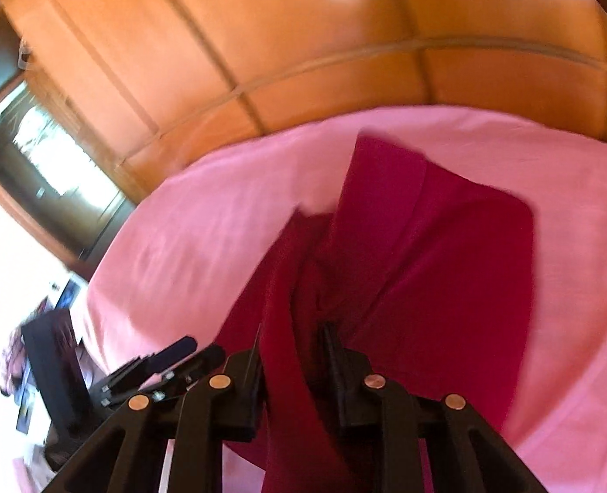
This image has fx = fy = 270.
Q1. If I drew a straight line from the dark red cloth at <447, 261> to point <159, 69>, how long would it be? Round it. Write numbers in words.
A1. Seventy-one centimetres.

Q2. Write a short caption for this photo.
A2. A black gripper handles a dark red cloth over a pink cover.

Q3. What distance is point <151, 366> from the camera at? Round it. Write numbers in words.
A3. Twenty-one centimetres.

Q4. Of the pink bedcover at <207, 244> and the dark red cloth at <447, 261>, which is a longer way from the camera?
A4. The pink bedcover.

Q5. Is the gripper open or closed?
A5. The gripper looks open, with its two fingers apart.

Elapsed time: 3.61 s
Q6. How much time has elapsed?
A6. 3.61 s

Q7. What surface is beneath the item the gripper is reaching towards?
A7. A pink sheet or bedcover

